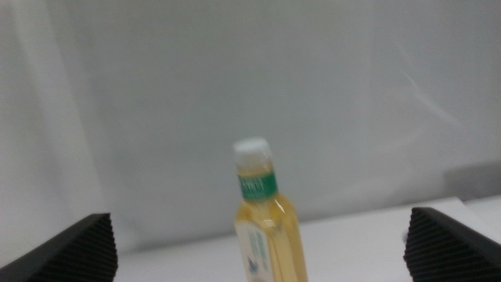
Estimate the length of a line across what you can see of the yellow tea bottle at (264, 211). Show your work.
Actual span ~ 6.4 cm
Endpoints: (235, 217), (293, 207)
Span in the image = sqrt((293 - 235)**2 + (217 - 207)**2) = 59 px
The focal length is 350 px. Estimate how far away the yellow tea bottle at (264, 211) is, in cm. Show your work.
Distance from the camera = focal length * actual span / span in the image = 350 * 6.4 / 59 = 38.0 cm
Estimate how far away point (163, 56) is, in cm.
54.3
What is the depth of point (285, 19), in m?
0.529
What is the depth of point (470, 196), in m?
0.640
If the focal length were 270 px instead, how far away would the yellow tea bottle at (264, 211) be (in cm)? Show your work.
Distance from the camera = focal length * actual span / span in the image = 270 * 6.4 / 59 = 29.3 cm
